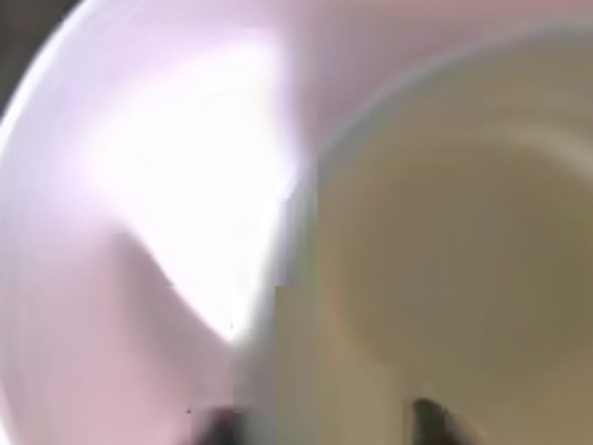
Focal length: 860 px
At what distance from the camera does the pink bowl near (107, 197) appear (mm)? The pink bowl near (107, 197) lies at roughly 164 mm from the camera.
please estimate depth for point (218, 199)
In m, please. The camera sees point (218, 199) at a depth of 0.170 m.
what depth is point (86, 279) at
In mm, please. The range from the camera to point (86, 279) is 160 mm.
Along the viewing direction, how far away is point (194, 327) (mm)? The estimated depth of point (194, 327) from the camera is 172 mm.
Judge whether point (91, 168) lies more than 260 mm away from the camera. no
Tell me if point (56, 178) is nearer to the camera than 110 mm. no
